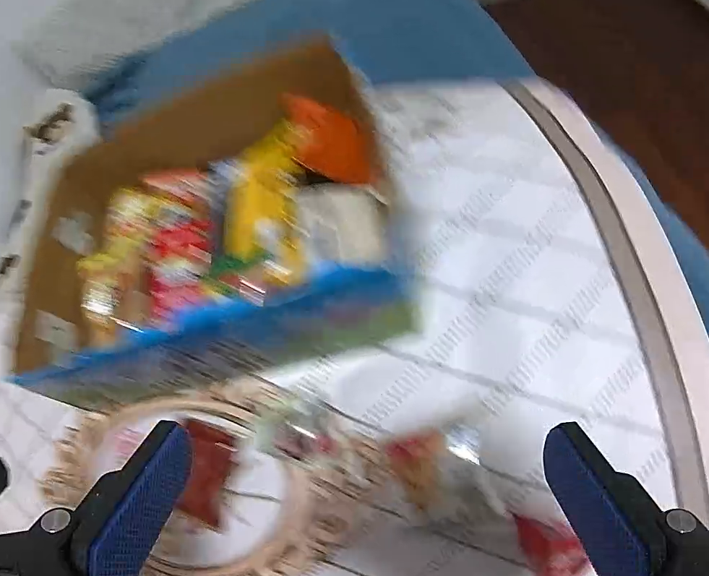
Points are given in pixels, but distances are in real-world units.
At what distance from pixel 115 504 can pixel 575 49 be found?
176.0 centimetres

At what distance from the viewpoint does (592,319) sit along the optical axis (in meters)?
0.290

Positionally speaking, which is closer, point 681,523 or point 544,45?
point 681,523

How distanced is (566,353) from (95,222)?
0.508 meters

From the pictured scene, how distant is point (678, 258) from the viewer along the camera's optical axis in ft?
0.947

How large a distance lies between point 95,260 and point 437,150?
36.2 cm

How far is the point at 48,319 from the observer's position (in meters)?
0.369

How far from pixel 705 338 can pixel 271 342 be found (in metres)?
0.315

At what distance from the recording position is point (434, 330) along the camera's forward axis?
33.1 cm

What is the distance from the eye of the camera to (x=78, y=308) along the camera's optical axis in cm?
41.2

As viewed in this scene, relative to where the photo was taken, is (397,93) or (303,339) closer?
(303,339)

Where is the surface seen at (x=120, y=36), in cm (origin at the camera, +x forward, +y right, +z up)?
(139.5, -93.0, 99.6)

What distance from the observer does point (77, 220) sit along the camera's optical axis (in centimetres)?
44.3

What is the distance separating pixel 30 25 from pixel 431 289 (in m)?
1.901

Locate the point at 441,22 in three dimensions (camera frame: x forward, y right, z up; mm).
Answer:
(987, 216, 678)

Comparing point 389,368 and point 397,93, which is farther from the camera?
point 397,93

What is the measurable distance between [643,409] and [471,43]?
948 mm

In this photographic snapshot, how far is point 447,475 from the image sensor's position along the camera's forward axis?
0.273 m

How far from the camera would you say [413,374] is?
32.8 cm

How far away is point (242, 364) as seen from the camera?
0.332m

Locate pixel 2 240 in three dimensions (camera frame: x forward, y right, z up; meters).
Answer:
(1.121, -1.143, 0.164)

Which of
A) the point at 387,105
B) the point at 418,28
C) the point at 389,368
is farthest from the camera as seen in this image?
the point at 418,28

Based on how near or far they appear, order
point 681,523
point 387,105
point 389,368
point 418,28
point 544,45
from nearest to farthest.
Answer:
1. point 681,523
2. point 389,368
3. point 387,105
4. point 418,28
5. point 544,45
